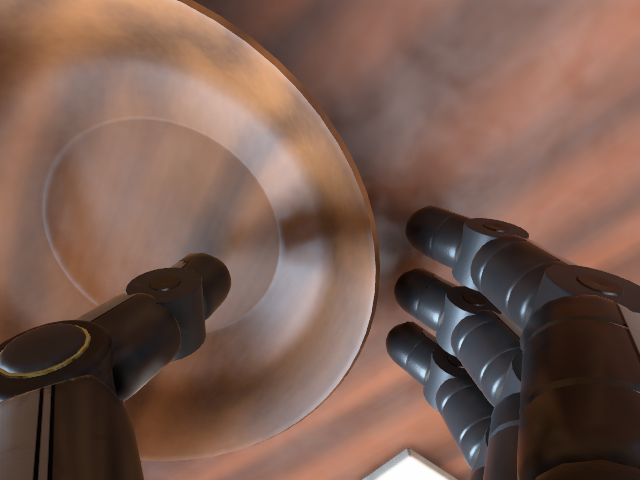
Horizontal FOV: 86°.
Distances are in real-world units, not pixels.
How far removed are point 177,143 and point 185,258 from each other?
0.051 m

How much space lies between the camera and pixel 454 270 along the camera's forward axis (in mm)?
130

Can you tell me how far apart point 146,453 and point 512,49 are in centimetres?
25.0

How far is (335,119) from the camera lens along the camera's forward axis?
155 mm

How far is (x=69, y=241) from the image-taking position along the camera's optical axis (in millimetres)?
170

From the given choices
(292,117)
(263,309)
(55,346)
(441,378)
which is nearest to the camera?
(55,346)

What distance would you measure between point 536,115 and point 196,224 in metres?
0.165

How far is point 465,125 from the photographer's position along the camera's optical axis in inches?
6.14

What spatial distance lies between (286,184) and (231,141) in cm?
3.0

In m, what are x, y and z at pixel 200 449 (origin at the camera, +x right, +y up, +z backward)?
(-0.059, -0.103, -0.168)

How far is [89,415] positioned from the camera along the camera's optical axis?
0.074m

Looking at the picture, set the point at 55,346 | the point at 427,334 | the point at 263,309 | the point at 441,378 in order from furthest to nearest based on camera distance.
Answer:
the point at 263,309 → the point at 427,334 → the point at 441,378 → the point at 55,346

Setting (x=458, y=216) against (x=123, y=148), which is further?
(x=123, y=148)

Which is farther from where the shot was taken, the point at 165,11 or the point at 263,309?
the point at 263,309

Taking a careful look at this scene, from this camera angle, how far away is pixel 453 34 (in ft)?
0.465

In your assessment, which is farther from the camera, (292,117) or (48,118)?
(48,118)

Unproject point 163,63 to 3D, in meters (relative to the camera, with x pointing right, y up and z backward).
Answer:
(-0.059, 0.066, -0.129)

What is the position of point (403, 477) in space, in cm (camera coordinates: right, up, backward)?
(5.8, -16.6, -24.0)

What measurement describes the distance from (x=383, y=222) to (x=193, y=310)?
99mm

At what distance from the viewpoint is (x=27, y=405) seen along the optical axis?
0.073 meters

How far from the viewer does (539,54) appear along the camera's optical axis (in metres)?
0.145

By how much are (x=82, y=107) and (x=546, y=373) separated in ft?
0.587

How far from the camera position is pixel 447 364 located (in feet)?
0.470
